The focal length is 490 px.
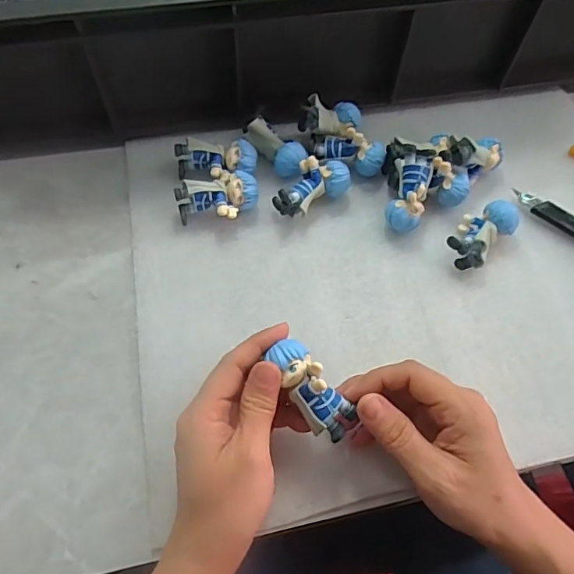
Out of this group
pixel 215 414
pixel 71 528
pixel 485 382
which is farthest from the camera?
pixel 485 382

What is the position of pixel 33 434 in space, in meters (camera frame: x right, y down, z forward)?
(-0.160, 0.093, 0.313)

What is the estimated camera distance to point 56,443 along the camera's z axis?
0.311 metres

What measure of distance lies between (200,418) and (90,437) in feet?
0.334

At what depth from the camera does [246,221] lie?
15.25 inches

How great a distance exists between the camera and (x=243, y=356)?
0.908 ft

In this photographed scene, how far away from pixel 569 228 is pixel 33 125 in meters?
0.436

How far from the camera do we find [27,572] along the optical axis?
27.8 centimetres

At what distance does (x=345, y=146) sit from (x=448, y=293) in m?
0.142

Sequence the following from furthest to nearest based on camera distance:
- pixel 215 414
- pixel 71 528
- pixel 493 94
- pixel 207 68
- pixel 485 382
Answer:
1. pixel 493 94
2. pixel 207 68
3. pixel 485 382
4. pixel 71 528
5. pixel 215 414

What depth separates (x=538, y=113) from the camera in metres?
0.458

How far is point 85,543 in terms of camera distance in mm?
287

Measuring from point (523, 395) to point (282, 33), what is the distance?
31.1 cm

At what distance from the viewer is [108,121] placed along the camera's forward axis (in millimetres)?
399

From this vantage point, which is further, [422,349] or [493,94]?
[493,94]

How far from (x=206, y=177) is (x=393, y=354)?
198 mm

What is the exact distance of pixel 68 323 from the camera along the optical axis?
0.350 metres

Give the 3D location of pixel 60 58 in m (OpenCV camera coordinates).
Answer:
(-0.162, -0.163, 0.353)

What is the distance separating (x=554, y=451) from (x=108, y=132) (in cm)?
40.7

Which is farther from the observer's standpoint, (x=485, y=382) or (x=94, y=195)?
(x=94, y=195)

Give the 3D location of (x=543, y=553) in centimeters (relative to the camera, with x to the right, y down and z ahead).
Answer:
(13.3, 13.9, 25.8)

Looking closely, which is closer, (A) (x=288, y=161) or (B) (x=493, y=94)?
(A) (x=288, y=161)

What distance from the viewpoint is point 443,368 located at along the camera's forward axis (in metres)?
0.344
